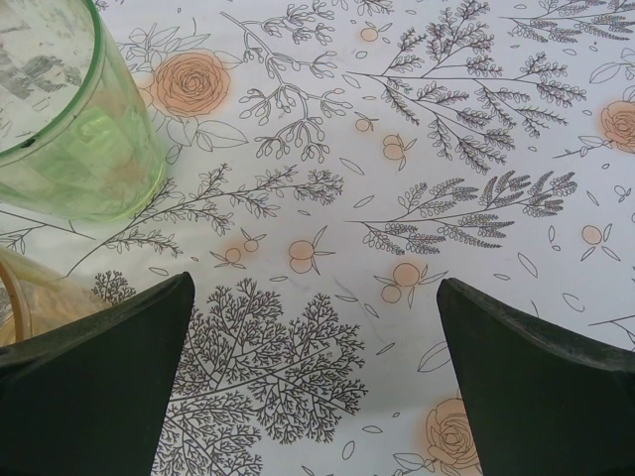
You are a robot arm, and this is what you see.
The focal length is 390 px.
1. Relative to my gripper, is the green tumbler at (82, 156) on the left or the right? Answer in a sentence.
That's left.
2. Project the fingertip-to-green tumbler at (82, 156) vector onto the approach axis: how long is it? Tell me briefly.
15 millimetres from the fingertips.
